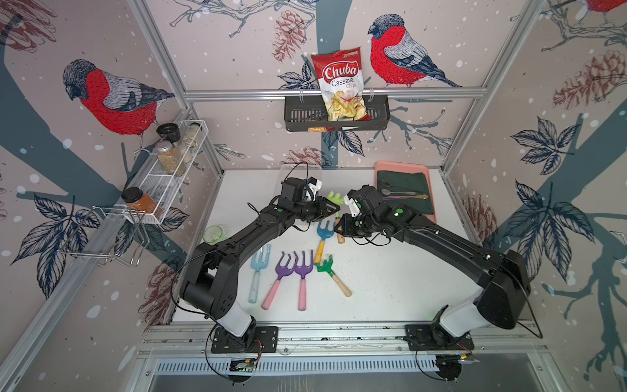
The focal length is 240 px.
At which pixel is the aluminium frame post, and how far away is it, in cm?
(143, 10), 72.4 cm
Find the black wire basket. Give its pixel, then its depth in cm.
(301, 112), 96.4 cm
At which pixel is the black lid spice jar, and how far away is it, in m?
(171, 133), 0.736 m
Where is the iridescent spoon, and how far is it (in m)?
(425, 196), 1.105 m
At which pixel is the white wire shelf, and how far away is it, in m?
(148, 201), 0.635 m
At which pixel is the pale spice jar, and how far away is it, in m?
(191, 137), 0.852 m
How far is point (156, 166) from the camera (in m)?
0.752
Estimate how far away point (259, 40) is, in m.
0.826
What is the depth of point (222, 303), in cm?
45.4
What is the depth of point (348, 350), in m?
0.733
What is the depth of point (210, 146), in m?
1.156
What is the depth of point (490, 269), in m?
0.435
